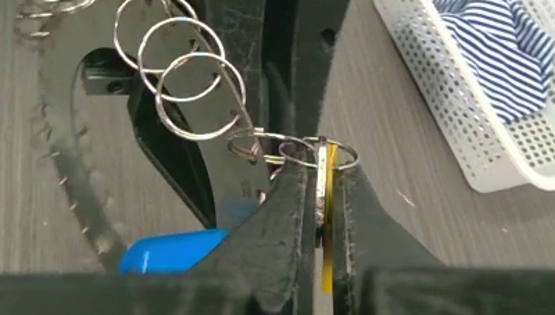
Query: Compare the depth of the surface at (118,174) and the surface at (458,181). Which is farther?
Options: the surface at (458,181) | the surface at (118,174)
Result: the surface at (458,181)
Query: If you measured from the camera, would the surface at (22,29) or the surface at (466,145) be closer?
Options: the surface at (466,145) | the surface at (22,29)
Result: the surface at (22,29)
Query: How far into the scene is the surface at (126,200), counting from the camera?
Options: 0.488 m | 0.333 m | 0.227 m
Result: 0.488 m
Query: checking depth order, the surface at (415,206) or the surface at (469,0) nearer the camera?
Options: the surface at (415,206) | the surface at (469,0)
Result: the surface at (415,206)
